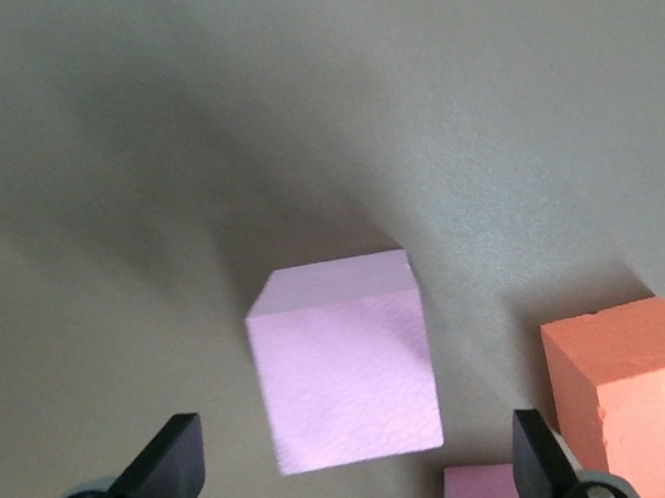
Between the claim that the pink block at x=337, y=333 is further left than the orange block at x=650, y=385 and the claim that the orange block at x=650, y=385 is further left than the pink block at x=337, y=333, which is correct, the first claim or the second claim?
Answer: The first claim
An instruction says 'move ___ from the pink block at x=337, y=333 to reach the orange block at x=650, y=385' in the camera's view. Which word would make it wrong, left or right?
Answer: Left
